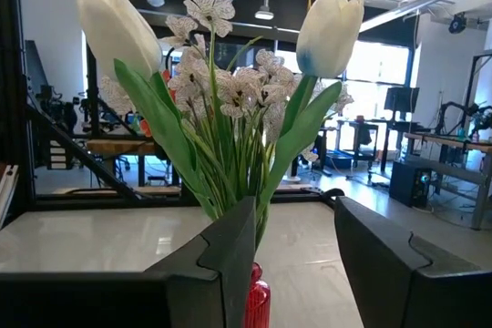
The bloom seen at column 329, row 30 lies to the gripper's right.
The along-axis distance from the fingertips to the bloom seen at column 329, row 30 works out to 3.5 in.
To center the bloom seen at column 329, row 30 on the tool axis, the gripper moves 0.8 in to the right and 2.6 in up.
